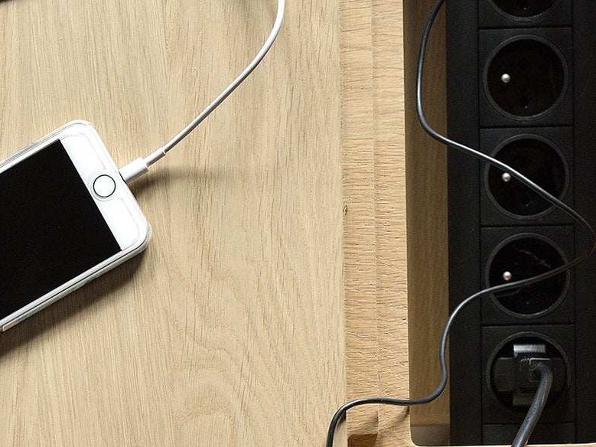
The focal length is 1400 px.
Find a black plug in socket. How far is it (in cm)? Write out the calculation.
Position in the image: (525, 373)
Endpoints: (492, 383), (565, 362)
Apparent size = sqrt((565 - 492)**2 + (383 - 362)**2) = 76 px
Actual size ~ 3.7 cm
Distance = focal length * actual size / apparent size = 1400 * 3.7 / 76 = 68.2 cm
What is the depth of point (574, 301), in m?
0.69
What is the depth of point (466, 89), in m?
0.69
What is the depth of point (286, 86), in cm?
66.5
